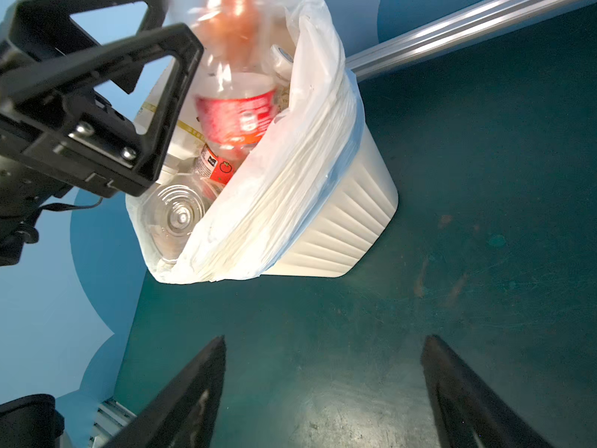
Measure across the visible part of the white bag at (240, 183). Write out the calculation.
Real size ≈ 20.9 cm
Edge pixels: (158, 280), (344, 62)
Size in pixels = √((344 - 158)² + (280 - 62)²) = 287 px
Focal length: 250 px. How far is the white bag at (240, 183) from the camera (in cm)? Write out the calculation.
Depth = focal length · real size / size in pixels = 250 · 20.9 / 287 = 18.2 cm
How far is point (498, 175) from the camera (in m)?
0.36
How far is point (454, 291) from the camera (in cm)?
35.0
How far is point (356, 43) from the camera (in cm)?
46.6
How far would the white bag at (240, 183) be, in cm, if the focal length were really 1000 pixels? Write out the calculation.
Depth = focal length · real size / size in pixels = 1000 · 20.9 / 287 = 72.8 cm
